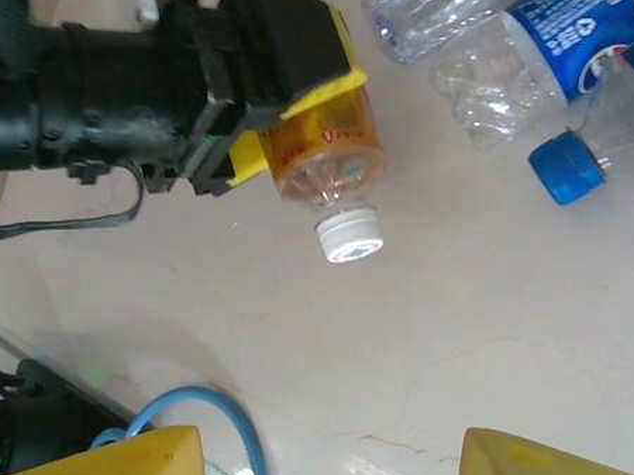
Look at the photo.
Suppose the blue cap @ (567,165) gets towed away from the bottle @ (324,154). Which side of the blue cap @ (567,165) is at the back, left or right? Left.
To slide the blue cap @ (567,165) until it touches the white cap @ (350,234), which way, left or right, must the blue cap @ (567,165) be pushed as seen in the image? Left.
